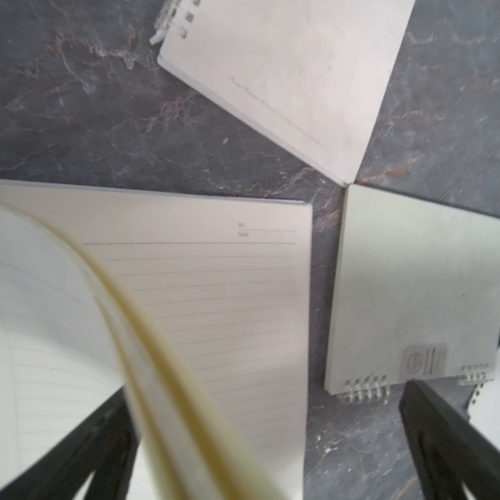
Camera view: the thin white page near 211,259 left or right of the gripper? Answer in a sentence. Measured against the claw, the thin white page near 211,259 lies left.
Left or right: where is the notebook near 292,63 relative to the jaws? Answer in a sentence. To bring the tool in line with the notebook near 292,63, nudge it right.
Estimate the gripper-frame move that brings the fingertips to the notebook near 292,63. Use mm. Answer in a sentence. The fingertips will meet the notebook near 292,63 after a gripper-frame move of 15 mm right, 104 mm up and 156 mm forward.
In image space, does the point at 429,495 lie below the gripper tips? Yes.
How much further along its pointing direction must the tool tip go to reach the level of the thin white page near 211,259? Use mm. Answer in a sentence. Looking down the gripper's axis, the fingertips are behind the thin white page near 211,259 by 89 mm.
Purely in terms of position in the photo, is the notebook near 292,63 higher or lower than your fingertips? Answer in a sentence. In the photo, the notebook near 292,63 appears higher than the fingertips.
